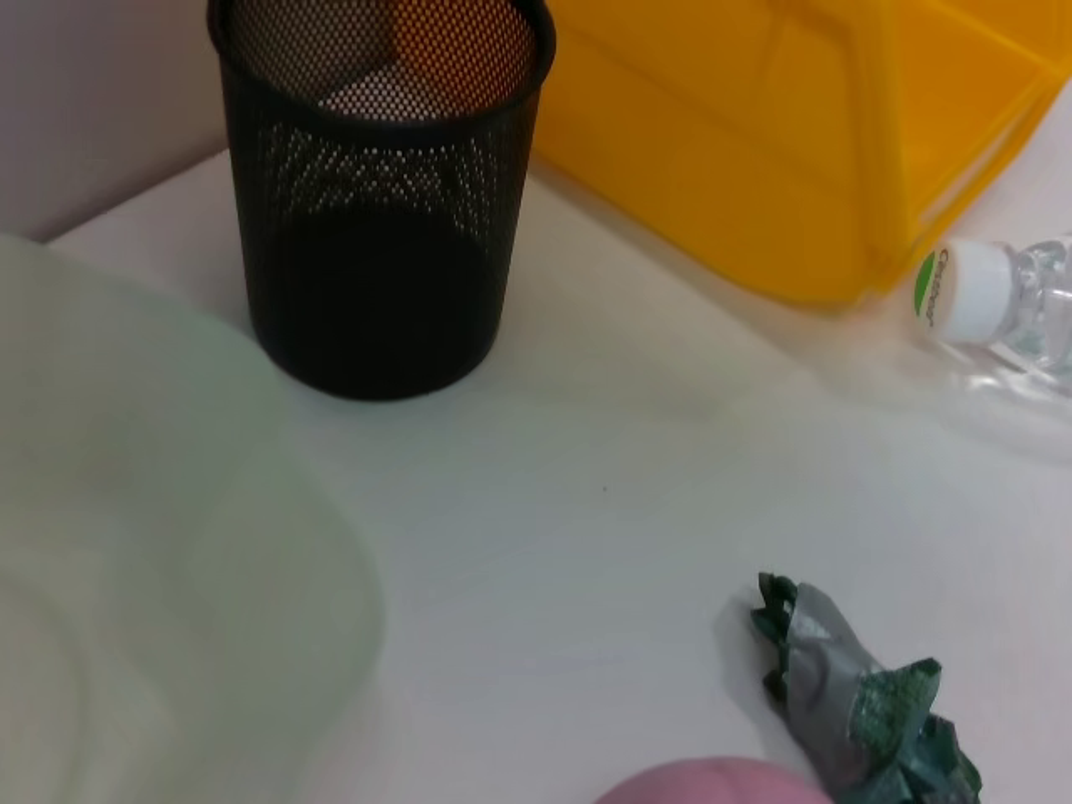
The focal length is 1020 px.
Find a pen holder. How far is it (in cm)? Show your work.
Pixel: (382, 218)
Endpoints: (237, 200), (520, 200)
Span in pixels = 520 − 237 = 283 px
Physical span ≈ 7.5 cm
Distance from the camera = focal length × physical span ÷ span in pixels = 1020 × 7.5 ÷ 283 = 27.0 cm
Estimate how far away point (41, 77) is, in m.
0.300
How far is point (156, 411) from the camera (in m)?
0.283
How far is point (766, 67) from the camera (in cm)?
28.0
